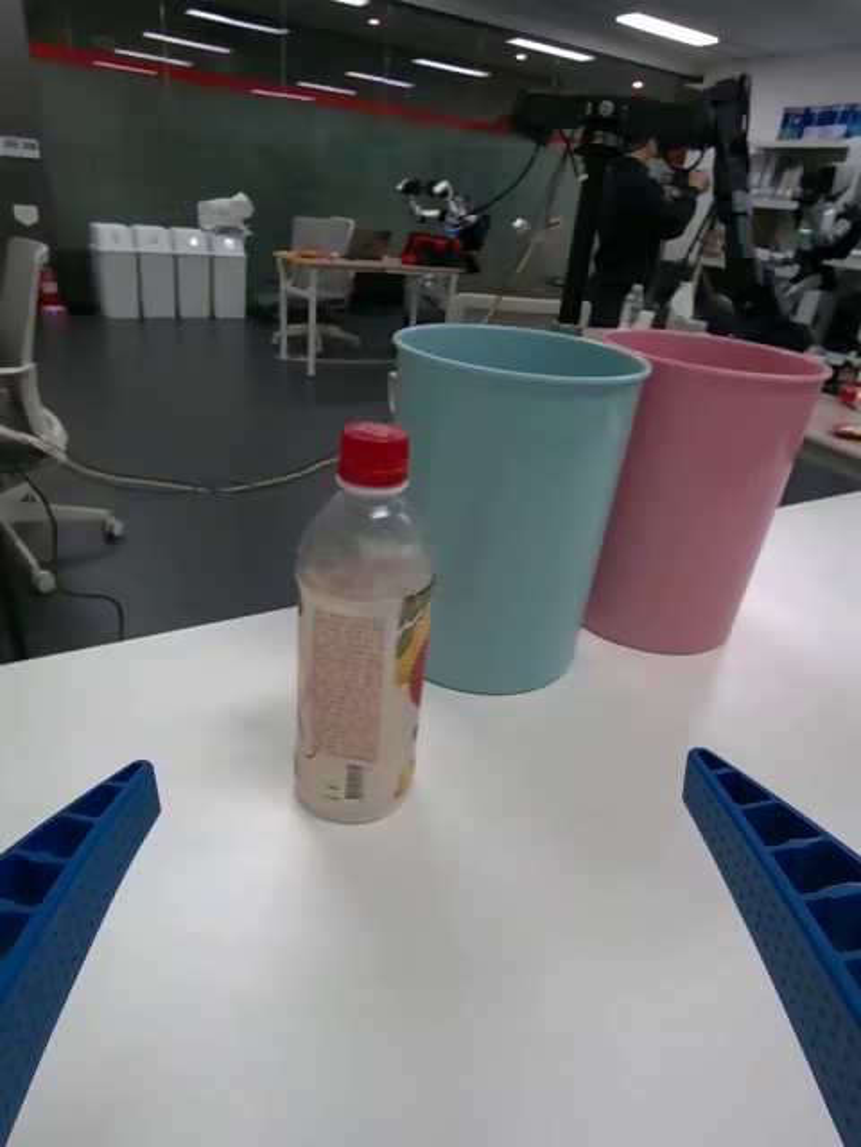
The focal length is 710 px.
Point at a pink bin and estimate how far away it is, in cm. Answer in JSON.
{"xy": [709, 448], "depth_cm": 47.3}
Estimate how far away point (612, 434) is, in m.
0.419
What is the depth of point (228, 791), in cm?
39.0
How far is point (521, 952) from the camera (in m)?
0.312
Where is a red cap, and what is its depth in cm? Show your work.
Pixel: (375, 456)
Endpoints: (341, 451), (407, 459)
Size in pixels = sqrt((407 - 341)^2 + (459 - 451)^2) = 66 px
Real size: about 2.9 cm
Distance from the camera = focal length * real size / size in pixels = 710 * 2.9 / 66 = 31.2 cm
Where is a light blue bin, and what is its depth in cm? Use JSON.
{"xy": [512, 463], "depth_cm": 40.5}
